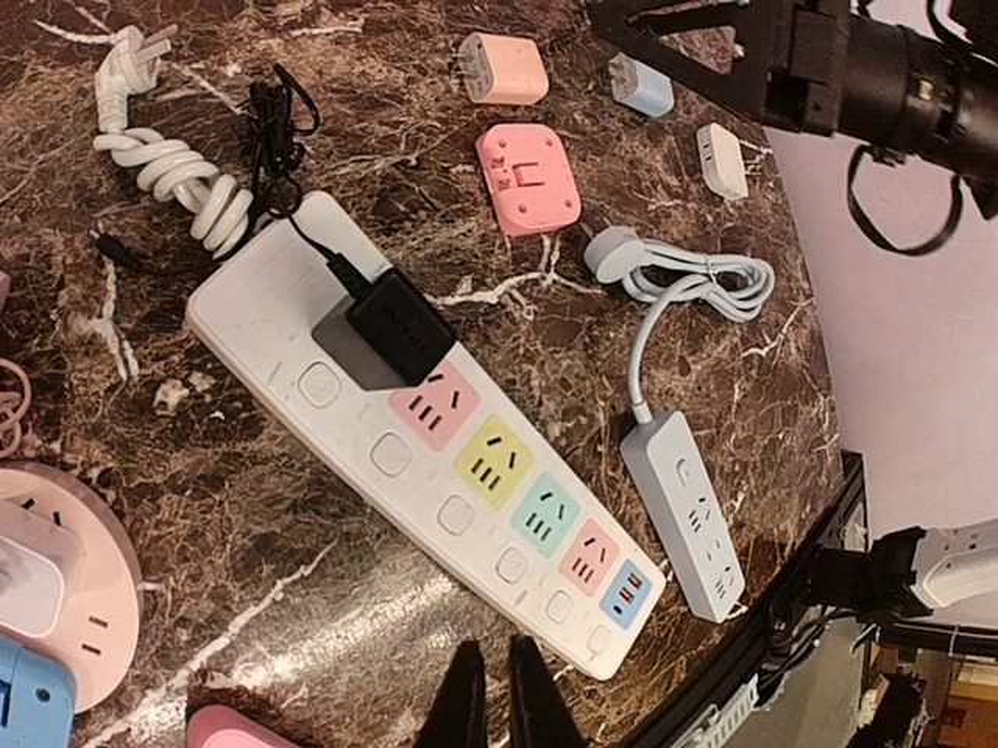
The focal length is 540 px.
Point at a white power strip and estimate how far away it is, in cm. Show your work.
Location: (445, 455)
Edge pixels: (380, 510), (493, 384)
Apparent size = sqrt((493 - 380)^2 + (510 - 384)^2) = 169 px
Real size ≈ 7.7 cm
Depth = focal length * real size / apparent size = 540 * 7.7 / 169 = 24.6 cm
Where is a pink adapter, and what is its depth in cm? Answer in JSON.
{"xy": [524, 159], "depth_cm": 28.9}
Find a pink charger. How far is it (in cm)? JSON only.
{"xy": [215, 725], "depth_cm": 17.1}
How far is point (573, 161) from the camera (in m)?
0.331
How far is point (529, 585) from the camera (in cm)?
25.2
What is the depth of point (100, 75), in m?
0.165
